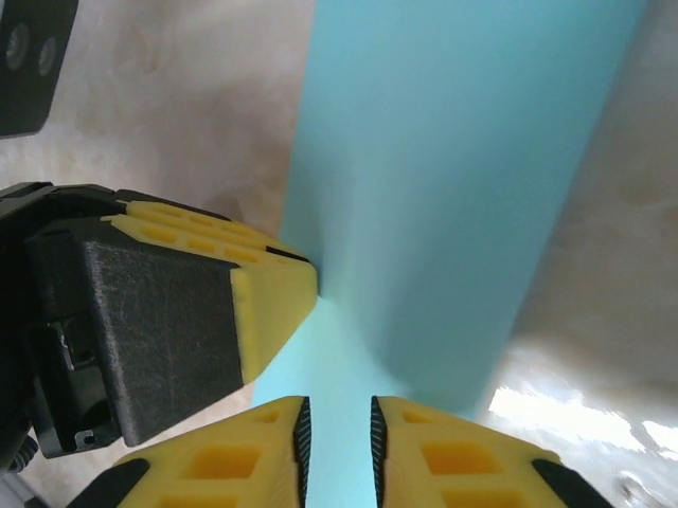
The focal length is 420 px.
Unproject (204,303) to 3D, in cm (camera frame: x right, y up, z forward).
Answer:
(-3.4, -1.1, 10.6)

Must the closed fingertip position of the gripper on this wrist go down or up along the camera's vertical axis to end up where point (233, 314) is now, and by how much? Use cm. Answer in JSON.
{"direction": "up", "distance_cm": 2.0}

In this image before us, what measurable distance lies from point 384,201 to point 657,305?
0.238 feet

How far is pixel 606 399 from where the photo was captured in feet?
0.332

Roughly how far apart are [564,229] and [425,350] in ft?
0.175

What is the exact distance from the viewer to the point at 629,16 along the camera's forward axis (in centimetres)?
8.5

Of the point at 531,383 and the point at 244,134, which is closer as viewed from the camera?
the point at 531,383

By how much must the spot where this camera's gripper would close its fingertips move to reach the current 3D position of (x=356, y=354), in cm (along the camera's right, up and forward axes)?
(0.5, 0.2, 5.1)

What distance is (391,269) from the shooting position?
0.426 feet

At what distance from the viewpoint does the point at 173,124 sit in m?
0.180

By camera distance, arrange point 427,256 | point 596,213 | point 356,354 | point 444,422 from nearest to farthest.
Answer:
point 444,422, point 596,213, point 427,256, point 356,354

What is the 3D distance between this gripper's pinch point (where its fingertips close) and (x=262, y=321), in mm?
37

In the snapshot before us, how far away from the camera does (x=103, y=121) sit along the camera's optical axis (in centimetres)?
21.4

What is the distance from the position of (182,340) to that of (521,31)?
0.369ft

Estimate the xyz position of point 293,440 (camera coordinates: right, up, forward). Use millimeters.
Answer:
(-8, -31, 71)

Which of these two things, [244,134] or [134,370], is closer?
[134,370]

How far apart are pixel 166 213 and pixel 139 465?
0.093 meters

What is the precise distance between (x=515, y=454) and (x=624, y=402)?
0.177 feet

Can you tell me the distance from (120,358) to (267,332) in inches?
1.50

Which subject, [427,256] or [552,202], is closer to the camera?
[552,202]

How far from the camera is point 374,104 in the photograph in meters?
0.123

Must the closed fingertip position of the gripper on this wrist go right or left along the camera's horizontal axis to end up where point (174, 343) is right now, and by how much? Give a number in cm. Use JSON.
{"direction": "left", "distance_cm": 4.3}

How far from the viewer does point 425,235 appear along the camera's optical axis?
0.121 metres

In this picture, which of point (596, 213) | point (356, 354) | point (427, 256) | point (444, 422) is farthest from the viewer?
point (356, 354)

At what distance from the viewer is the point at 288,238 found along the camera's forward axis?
0.502ft

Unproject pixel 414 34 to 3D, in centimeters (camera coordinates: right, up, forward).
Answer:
(2.0, 6.1, 11.2)

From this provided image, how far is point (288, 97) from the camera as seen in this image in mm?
141
